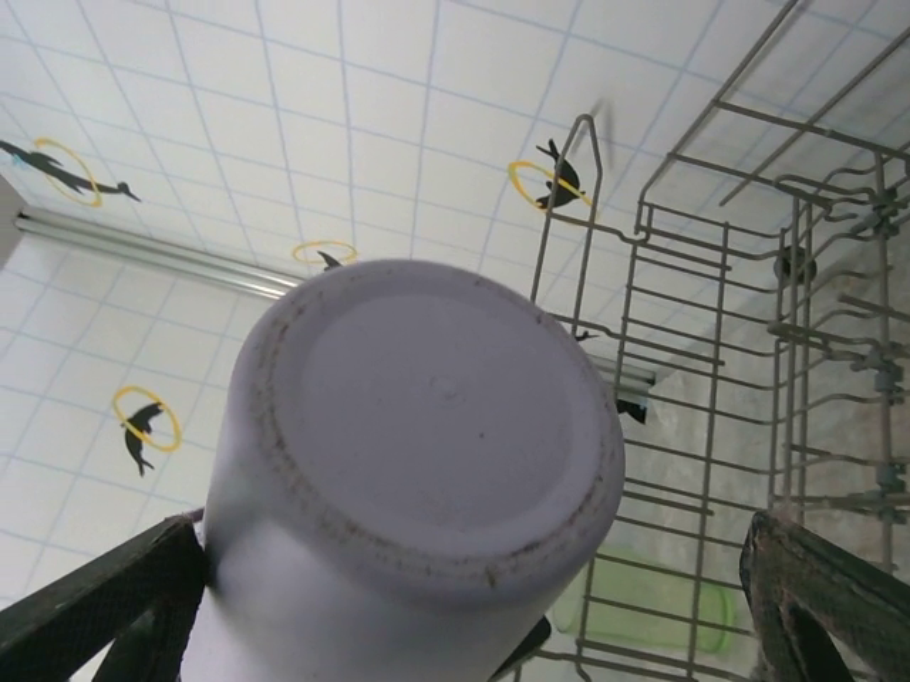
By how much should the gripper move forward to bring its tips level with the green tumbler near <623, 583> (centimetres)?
The green tumbler near <623, 583>: 27.0 cm.

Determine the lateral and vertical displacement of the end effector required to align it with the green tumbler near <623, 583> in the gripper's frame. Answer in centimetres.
Go 13.5 cm right and 32.5 cm down.

